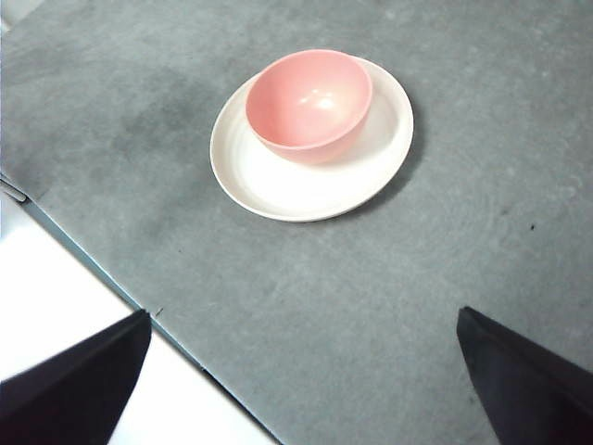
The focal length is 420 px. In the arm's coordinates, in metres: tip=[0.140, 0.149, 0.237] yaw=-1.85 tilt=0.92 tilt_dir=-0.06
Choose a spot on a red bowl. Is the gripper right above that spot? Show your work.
Red bowl: at (310, 104)
Spot straight below the gripper: (382, 407)
Gap right in the image ~ -0.048 m
Gap up in the image ~ 0.288 m
Image right, in the arm's axes = (cos(yaw), sin(yaw)) = (cos(-1.85), sin(-1.85)) = (-0.276, -0.961)
Image up, in the arm's axes = (-sin(yaw), cos(yaw)) = (0.961, -0.276)
Move = gap right * image right + gap up * image up = -0.048 * (-0.276, -0.961) + 0.288 * (0.961, -0.276) = (0.290, -0.033) m
Goal = tip + move = (0.140, 0.149) + (0.290, -0.033) = (0.430, 0.116) m
Length of the move = sqrt(0.290**2 + (-0.033)**2) = 0.292 m
Lined up (within 0.02 m)? 0.292 >= 0.02, so no
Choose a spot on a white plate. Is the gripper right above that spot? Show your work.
White plate: at (296, 190)
Spot straight below the gripper: (382, 407)
Gap right in the image ~ -0.065 m
Gap up in the image ~ 0.190 m
Image right, in the arm's axes = (cos(yaw), sin(yaw)) = (cos(-1.85), sin(-1.85)) = (-0.276, -0.961)
Image up, in the arm's axes = (-sin(yaw), cos(yaw)) = (0.961, -0.276)
Move = gap right * image right + gap up * image up = -0.065 * (-0.276, -0.961) + 0.190 * (0.961, -0.276) = (0.201, 0.010) m
Goal = tip + move = (0.140, 0.149) + (0.201, 0.010) = (0.341, 0.159) m
Length of the move = sqrt(0.201**2 + 0.010**2) = 0.201 m
Lined up (within 0.02 m)? 0.201 >= 0.02, so no
